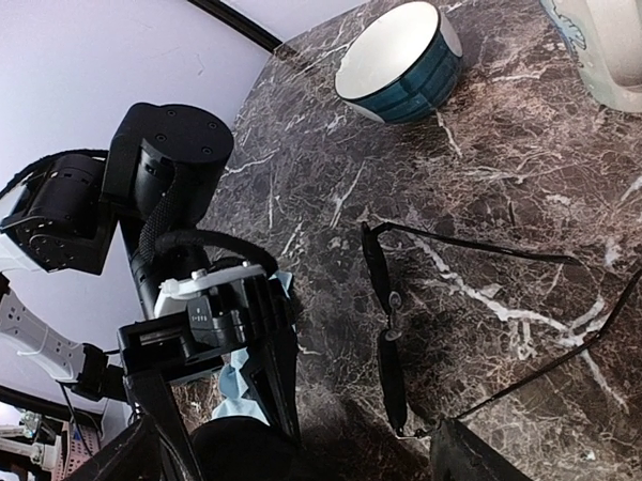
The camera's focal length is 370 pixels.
Query: Lateral offset, tool tip to the light blue cloth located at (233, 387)? Measure in mm.
Result: Left 60 mm
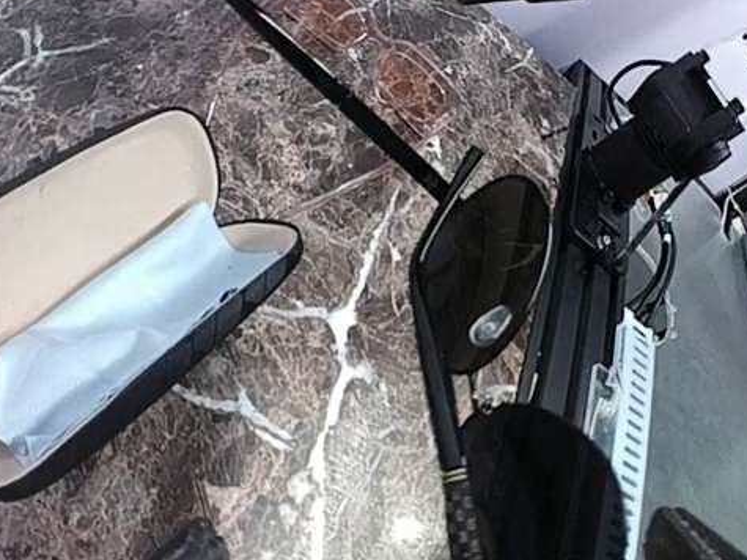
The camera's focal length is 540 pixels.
Query: Lateral offset, tool tip to the case located at (62, 222)? Measure in mm.
Result: Left 145 mm
